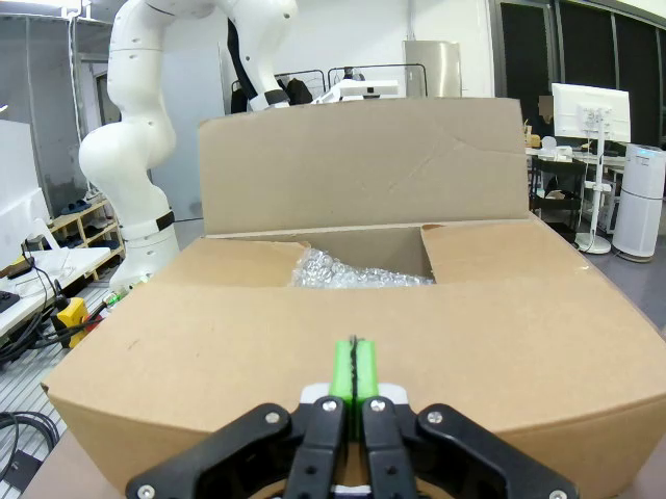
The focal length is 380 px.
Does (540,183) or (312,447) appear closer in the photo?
(312,447)

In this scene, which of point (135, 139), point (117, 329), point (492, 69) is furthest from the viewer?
point (492, 69)

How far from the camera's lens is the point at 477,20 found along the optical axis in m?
3.289

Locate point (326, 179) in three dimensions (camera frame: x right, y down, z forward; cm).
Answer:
(-0.7, -7.6, 35.5)

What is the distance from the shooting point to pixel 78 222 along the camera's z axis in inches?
100.94

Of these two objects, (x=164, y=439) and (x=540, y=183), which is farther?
(x=540, y=183)

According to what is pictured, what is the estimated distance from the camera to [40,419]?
402 millimetres

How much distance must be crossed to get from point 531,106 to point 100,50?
4.773 meters

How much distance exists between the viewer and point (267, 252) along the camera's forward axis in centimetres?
33.3

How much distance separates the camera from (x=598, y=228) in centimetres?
282.0

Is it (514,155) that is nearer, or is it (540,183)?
(514,155)

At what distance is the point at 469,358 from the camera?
164 mm

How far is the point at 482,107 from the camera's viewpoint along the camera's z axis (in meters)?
0.324

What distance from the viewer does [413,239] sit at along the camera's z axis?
1.155 ft

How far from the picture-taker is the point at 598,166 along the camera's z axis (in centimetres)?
230.3

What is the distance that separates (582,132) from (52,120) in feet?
14.949

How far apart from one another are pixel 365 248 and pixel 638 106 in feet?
16.318

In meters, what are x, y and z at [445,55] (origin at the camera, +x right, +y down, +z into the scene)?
(1.226, -2.200, 3.499)

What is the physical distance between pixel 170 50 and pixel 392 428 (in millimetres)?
4467

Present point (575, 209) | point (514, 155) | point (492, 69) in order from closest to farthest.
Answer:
point (514, 155)
point (575, 209)
point (492, 69)

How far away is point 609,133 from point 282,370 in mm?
3430

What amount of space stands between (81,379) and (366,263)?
10.66 inches

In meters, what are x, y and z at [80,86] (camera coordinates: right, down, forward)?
(-2.441, -1.650, 2.717)
